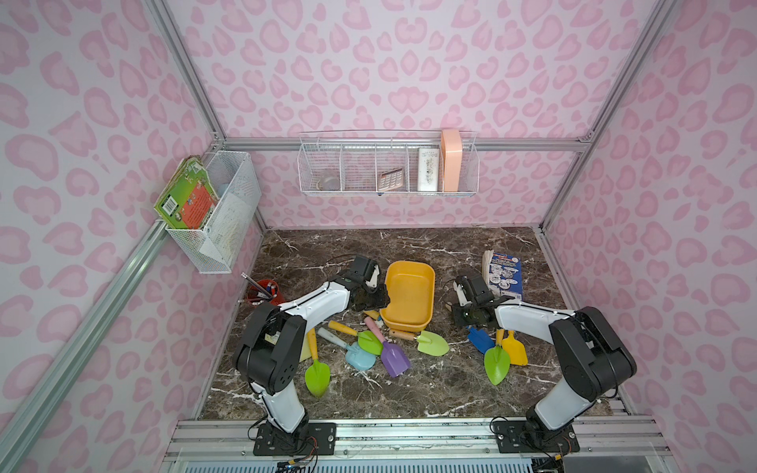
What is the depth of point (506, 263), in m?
1.084
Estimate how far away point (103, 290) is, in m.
0.579
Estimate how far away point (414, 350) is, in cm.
90.1
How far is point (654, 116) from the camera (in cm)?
76.9
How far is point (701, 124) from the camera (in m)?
0.658
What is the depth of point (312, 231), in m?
1.226
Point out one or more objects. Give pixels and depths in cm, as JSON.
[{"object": "purple shovel pink handle", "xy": [396, 361], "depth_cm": 86.8}, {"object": "round clear object on shelf", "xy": [327, 183], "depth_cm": 94.8}, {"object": "small pink calculator", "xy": [393, 179], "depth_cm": 96.3}, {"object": "pink box on shelf", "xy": [451, 142], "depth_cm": 83.3}, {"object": "white box on shelf", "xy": [428, 158], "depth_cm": 93.5}, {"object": "white papers in basket", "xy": [230, 214], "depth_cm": 87.4}]
